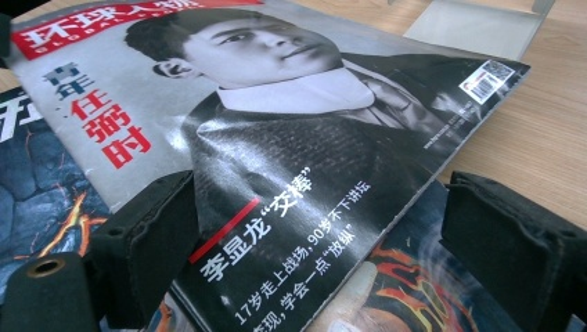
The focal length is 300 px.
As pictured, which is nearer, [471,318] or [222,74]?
[471,318]

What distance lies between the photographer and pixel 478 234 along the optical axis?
0.074 m

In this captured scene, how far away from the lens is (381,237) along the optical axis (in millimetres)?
97

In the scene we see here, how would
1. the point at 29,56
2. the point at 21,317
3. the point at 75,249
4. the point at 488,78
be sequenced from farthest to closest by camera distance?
the point at 29,56, the point at 488,78, the point at 75,249, the point at 21,317

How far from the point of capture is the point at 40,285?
50 mm

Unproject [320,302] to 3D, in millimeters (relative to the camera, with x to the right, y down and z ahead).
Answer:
(8, 37, 82)

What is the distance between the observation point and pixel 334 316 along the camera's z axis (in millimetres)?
89

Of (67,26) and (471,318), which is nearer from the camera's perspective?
(471,318)

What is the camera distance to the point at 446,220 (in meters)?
0.098

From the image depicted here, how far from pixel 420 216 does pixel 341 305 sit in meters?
0.038

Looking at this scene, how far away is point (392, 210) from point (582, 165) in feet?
0.478

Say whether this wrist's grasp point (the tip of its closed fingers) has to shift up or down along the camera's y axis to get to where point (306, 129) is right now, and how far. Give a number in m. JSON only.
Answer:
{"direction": "up", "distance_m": 0.020}

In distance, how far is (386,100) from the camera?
0.129 meters

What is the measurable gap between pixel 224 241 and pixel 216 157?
1.21 inches

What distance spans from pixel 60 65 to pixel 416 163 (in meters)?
0.196

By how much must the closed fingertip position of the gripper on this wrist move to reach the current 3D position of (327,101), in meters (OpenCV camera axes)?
(0.006, -0.034, 0.015)

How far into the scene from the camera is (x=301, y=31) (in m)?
0.187

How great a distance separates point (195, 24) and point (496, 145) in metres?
0.200

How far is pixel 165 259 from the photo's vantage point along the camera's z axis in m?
0.069

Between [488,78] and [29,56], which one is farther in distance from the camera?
[29,56]

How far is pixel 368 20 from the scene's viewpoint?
276mm

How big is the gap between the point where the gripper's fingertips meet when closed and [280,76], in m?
0.063

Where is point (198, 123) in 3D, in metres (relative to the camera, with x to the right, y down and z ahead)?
(-0.037, -0.016, 0.118)

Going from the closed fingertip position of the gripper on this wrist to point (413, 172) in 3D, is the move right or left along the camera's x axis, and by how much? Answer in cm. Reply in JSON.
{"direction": "right", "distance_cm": 3.0}

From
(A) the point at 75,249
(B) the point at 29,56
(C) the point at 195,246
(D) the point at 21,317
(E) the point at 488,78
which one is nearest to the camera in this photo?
(D) the point at 21,317

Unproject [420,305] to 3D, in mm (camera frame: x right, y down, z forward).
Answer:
(38, 42, 90)

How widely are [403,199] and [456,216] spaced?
1.5 cm
